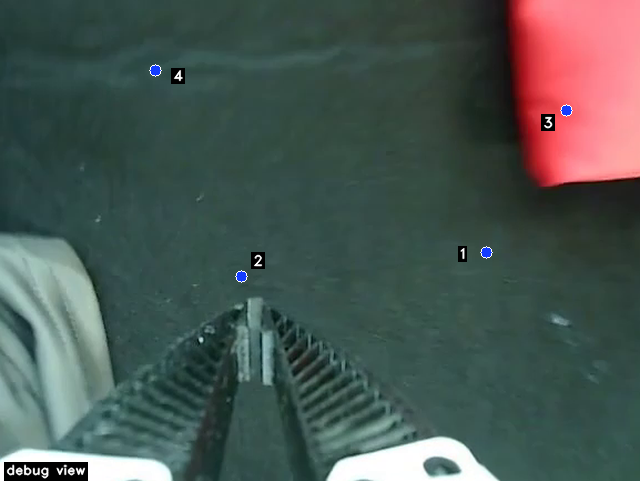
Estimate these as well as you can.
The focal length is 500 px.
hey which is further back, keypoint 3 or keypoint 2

keypoint 2

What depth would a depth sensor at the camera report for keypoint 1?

0.193m

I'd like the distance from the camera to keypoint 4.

0.204m

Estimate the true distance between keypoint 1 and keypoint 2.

0.102m

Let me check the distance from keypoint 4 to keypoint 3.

0.154m

